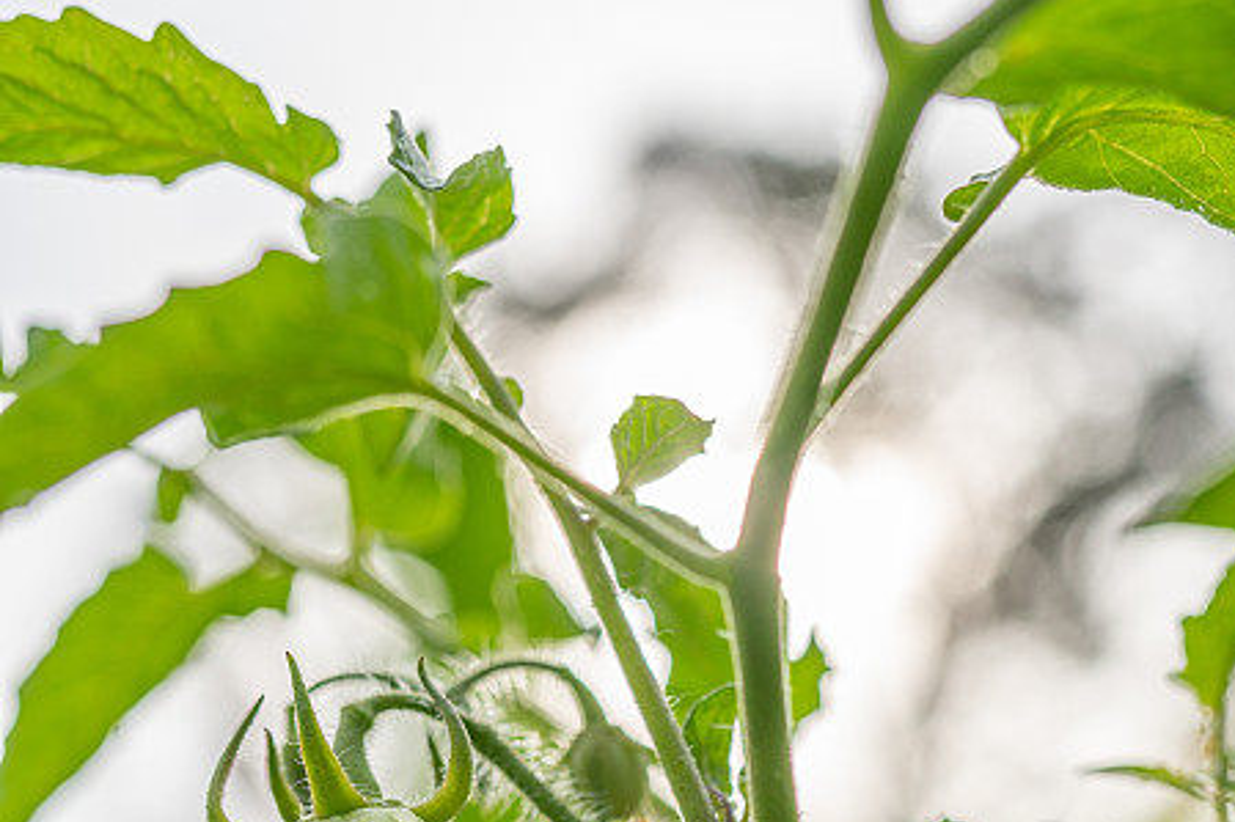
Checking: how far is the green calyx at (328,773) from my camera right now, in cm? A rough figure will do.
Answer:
About 39 centimeters.
